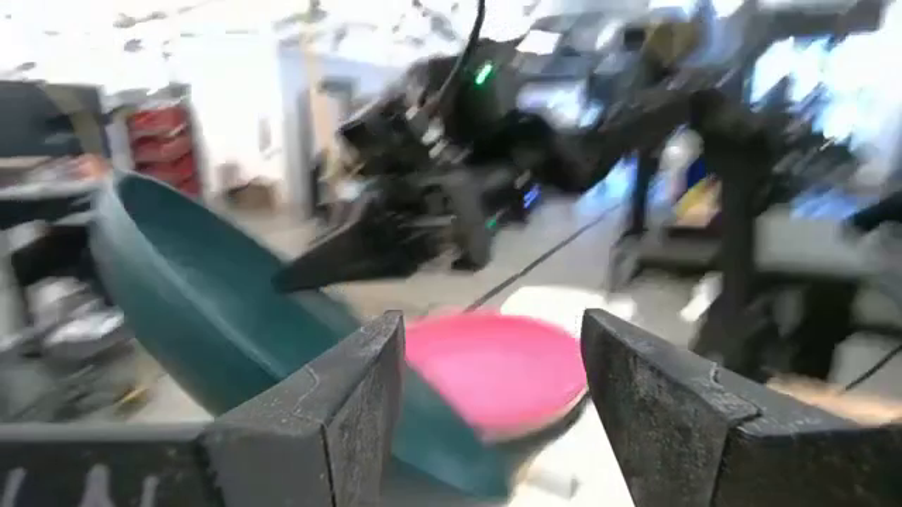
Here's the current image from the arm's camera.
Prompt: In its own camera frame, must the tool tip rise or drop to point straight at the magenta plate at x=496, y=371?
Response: down

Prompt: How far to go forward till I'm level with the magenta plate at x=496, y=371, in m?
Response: about 0.270 meters

